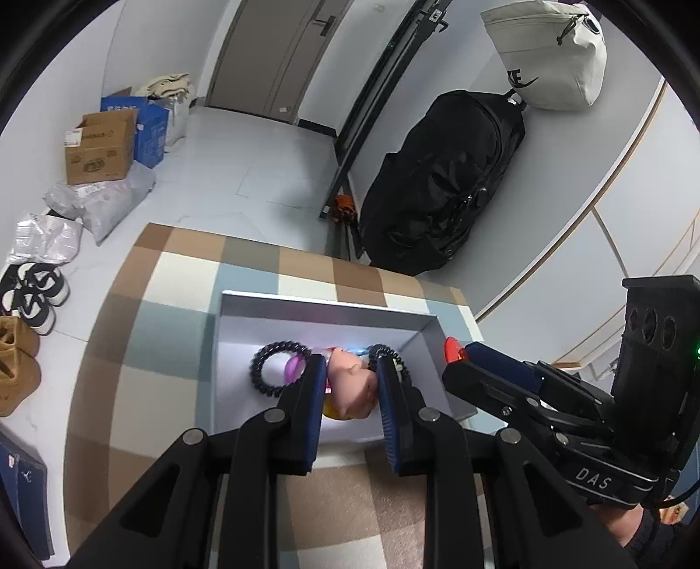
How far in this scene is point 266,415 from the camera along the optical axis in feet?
0.252

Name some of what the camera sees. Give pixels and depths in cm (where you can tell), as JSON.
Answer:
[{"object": "black beaded bracelet", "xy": [267, 363]}, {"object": "shallow grey cardboard box", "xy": [323, 313], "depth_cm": 19.4}, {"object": "grey door", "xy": [280, 57]}, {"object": "tabletop", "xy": [144, 332], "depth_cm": 16.6}, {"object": "black backpack", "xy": [442, 183], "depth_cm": 42.4}]

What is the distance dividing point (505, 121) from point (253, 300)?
50.4 cm

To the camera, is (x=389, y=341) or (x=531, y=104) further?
(x=531, y=104)

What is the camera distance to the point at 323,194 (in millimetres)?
1315

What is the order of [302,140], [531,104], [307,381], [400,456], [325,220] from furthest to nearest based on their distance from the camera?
[302,140], [325,220], [531,104], [307,381], [400,456]

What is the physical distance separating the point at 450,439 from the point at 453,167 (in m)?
0.449

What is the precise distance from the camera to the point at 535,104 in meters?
0.314

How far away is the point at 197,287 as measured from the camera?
0.709 ft

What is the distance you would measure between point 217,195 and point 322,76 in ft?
5.123

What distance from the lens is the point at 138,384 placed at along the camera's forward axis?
0.141 metres

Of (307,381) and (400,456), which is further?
(307,381)

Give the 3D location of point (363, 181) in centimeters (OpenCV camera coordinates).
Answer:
(6.5, -54.8, 118.0)

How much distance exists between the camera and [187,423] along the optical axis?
5.67 inches

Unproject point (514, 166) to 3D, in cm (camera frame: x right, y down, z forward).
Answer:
(32.4, -26.0, 40.9)

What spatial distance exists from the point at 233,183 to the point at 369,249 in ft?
2.763

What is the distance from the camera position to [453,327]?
0.333m

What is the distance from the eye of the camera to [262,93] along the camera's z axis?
166.9 cm
